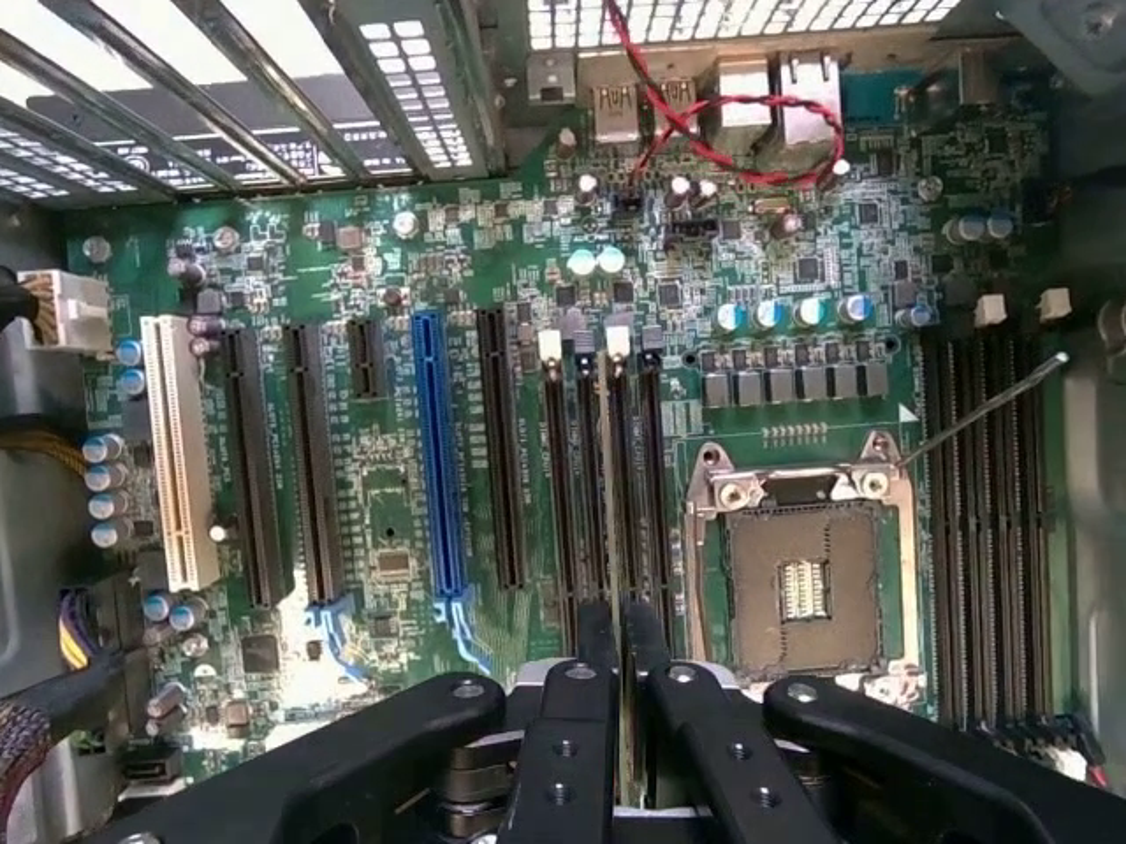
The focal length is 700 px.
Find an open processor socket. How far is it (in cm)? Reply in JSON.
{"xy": [801, 589], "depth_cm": 23.1}
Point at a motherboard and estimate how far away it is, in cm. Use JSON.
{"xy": [389, 526], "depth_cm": 23.1}
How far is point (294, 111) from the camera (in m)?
0.17
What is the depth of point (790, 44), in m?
0.19
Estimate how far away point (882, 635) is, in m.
0.23
